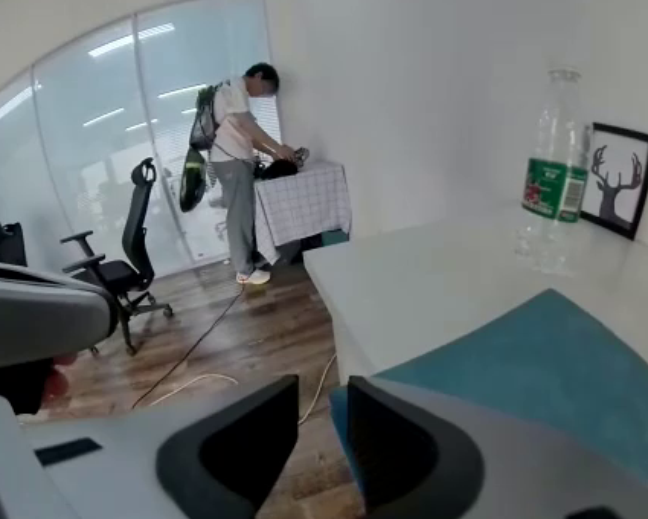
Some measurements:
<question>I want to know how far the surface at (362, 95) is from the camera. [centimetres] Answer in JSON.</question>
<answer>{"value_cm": 104.7}</answer>
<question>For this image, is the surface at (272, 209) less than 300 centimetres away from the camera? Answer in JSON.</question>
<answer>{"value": true}</answer>
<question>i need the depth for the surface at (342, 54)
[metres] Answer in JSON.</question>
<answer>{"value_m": 1.071}</answer>
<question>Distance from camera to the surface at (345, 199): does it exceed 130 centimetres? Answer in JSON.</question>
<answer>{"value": true}</answer>
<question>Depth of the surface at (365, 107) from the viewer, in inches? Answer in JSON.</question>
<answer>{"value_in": 41.6}</answer>
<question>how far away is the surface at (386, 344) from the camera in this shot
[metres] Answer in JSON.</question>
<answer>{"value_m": 0.166}</answer>
